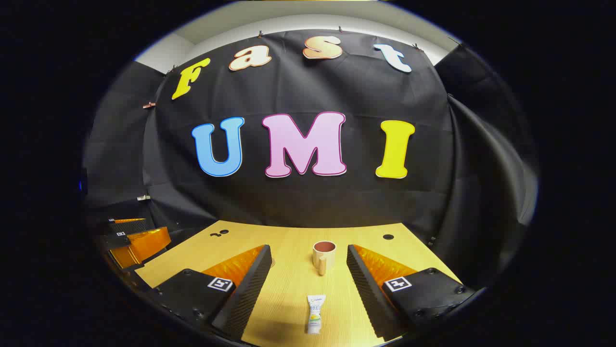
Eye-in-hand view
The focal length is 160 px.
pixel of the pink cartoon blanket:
Not in frame
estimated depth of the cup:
41 centimeters
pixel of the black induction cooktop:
No black induction cooktop in view
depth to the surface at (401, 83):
51 centimeters
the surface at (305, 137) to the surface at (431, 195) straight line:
75 centimeters
